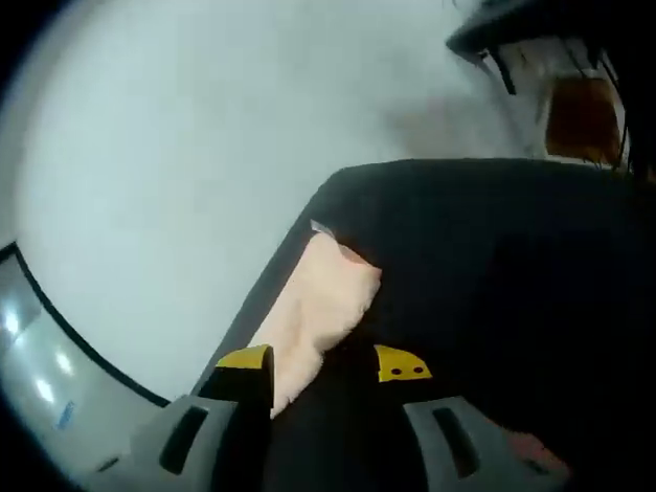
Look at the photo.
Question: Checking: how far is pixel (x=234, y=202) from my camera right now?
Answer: 51.9 cm.

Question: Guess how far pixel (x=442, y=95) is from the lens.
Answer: 53.0 cm.

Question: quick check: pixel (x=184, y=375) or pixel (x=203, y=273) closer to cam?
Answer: Pixel (x=203, y=273).

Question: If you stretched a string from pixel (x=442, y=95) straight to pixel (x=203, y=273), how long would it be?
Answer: 93.0 cm.

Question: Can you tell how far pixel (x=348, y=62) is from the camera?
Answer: 44.7 cm.

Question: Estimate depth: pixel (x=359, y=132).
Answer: 52.9 cm.

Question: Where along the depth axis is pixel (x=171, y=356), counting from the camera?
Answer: 61.1 cm.

